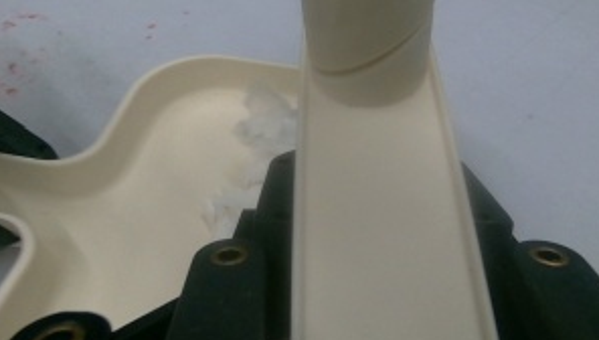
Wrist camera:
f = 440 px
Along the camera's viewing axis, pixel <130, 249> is 0.16 metres out.
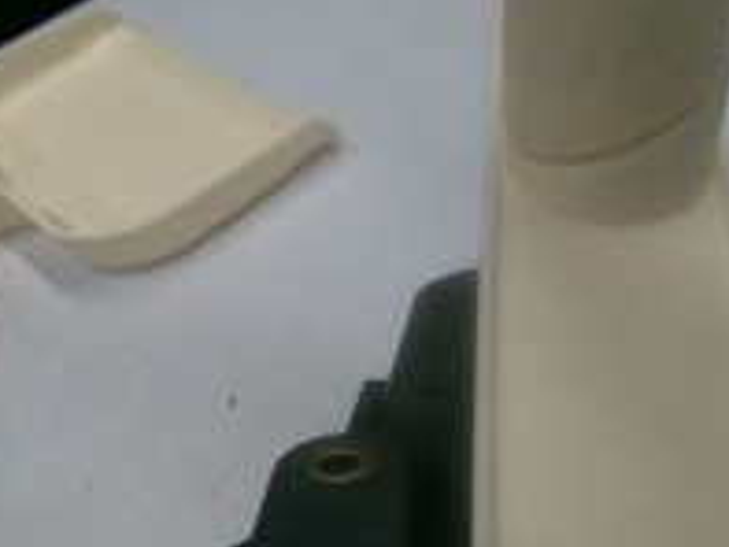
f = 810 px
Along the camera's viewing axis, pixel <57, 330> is 0.29 metres out.
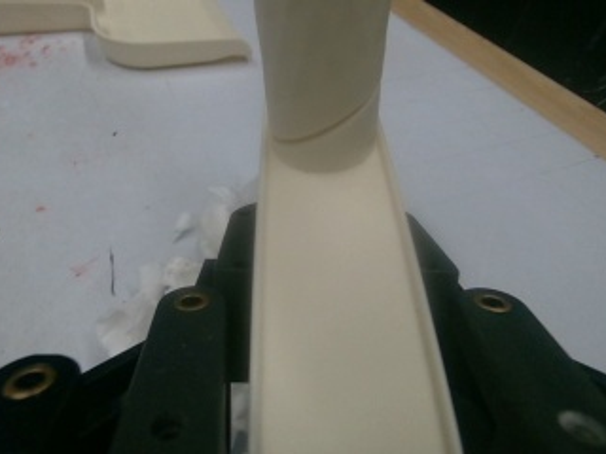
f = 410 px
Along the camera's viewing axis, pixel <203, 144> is 0.23 metres out.
